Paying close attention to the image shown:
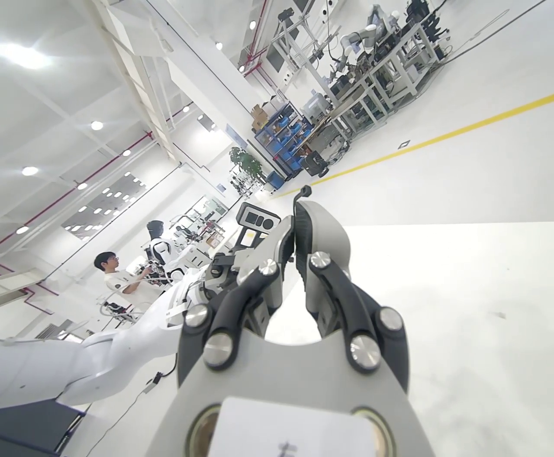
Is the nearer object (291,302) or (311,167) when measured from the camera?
(291,302)

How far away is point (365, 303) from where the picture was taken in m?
0.073

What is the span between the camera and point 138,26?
322.6 centimetres

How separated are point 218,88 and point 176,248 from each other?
3644 mm

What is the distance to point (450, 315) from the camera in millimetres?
326

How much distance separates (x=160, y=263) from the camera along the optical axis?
2504 millimetres

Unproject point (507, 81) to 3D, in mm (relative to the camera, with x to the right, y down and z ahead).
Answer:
(1943, -1200, 1741)

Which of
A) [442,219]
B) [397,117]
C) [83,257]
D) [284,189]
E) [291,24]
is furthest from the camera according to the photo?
[83,257]

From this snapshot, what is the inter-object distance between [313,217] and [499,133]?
6.784 ft

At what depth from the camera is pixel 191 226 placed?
6.022 meters

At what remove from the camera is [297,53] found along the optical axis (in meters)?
3.563

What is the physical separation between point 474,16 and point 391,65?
2.015m

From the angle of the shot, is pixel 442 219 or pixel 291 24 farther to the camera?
pixel 291 24

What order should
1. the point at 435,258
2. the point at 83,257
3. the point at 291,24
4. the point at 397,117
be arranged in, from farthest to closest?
1. the point at 83,257
2. the point at 291,24
3. the point at 397,117
4. the point at 435,258

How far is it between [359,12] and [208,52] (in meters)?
3.438

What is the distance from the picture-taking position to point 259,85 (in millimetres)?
6421

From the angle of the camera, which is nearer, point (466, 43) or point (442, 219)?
point (442, 219)

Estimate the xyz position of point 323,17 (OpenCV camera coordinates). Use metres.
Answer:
(0.685, -4.447, 4.365)

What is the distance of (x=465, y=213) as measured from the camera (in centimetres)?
116.8

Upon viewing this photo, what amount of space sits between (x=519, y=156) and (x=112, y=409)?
209.55 inches

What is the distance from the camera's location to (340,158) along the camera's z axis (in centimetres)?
364.0

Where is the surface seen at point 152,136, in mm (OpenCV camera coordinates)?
(-4722, -2581, 6472)

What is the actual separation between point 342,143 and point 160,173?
231.58 inches
